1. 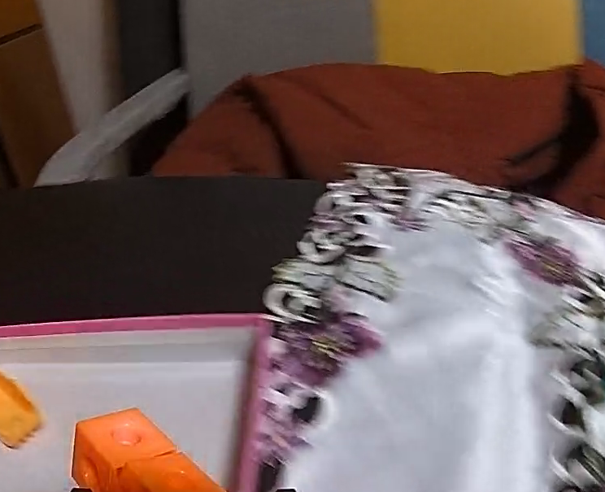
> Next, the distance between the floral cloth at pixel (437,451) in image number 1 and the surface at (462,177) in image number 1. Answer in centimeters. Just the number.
43.4
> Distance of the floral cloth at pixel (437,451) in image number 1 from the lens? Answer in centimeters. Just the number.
21.6
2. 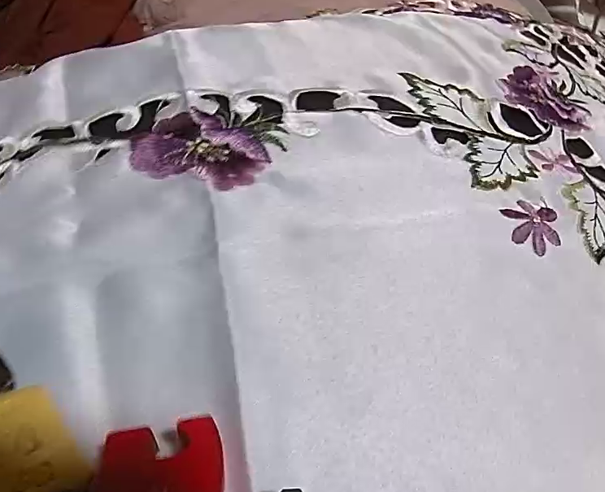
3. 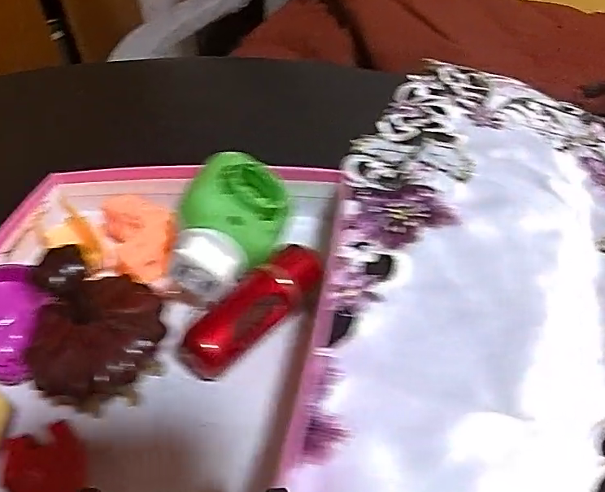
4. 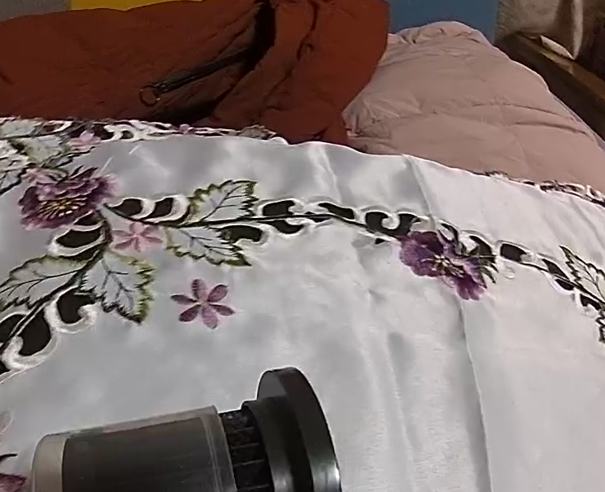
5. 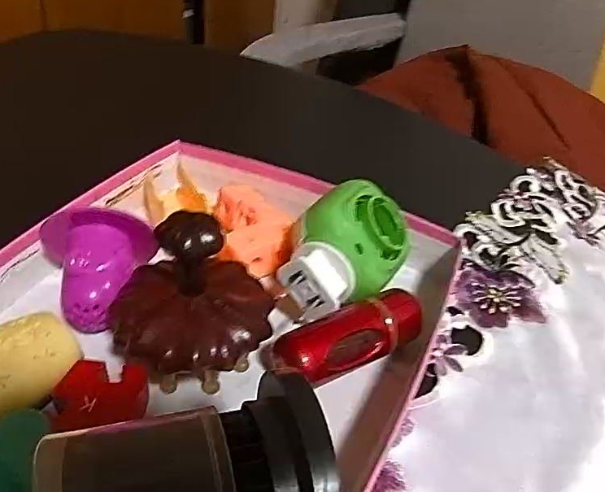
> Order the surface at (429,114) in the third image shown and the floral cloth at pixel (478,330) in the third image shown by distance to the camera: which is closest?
floral cloth at pixel (478,330) in the third image shown
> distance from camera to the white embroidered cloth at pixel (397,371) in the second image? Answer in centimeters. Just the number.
15.0
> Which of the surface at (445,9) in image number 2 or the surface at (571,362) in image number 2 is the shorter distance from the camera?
surface at (571,362) in image number 2
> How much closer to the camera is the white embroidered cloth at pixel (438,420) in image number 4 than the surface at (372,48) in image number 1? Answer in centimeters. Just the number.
66.6
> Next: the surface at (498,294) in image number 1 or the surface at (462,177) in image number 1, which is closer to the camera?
surface at (498,294) in image number 1
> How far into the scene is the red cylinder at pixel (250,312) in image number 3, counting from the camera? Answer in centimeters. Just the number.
20.0
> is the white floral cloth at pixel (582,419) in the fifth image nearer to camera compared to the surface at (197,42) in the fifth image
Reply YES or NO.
YES
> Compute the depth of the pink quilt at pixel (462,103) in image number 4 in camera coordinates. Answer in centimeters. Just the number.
55.9
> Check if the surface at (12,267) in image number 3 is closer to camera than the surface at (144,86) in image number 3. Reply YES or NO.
YES
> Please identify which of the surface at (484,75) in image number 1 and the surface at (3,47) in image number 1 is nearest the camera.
surface at (484,75) in image number 1
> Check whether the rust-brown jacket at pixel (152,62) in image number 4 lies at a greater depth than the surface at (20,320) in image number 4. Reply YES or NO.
YES
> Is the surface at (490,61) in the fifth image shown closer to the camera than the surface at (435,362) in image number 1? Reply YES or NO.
NO
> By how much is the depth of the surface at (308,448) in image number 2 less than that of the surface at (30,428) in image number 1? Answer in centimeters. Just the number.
9.1
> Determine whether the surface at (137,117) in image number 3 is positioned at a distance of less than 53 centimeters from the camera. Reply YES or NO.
YES
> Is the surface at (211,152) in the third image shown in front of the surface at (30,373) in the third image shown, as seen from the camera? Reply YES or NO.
NO
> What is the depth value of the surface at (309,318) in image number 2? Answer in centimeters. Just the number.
15.9
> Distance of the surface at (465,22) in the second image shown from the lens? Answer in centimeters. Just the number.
34.3
